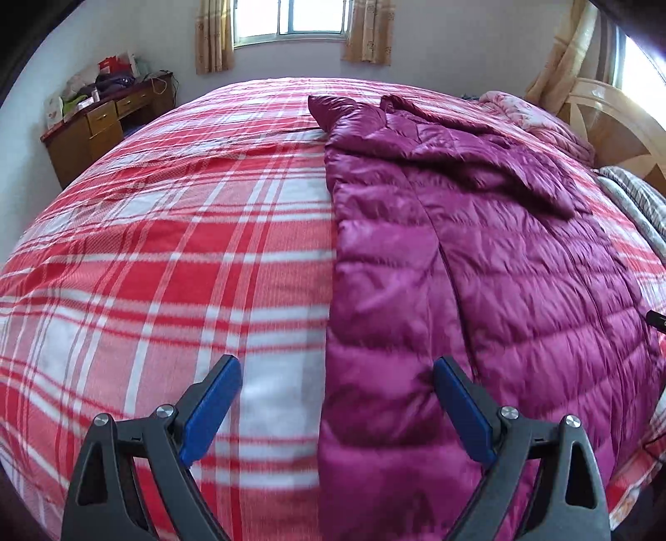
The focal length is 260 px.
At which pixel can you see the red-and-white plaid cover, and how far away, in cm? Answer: (166, 249), 15.6 cm
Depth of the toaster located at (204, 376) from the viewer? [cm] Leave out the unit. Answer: No toaster in this image.
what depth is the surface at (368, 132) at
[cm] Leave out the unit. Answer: 22.1
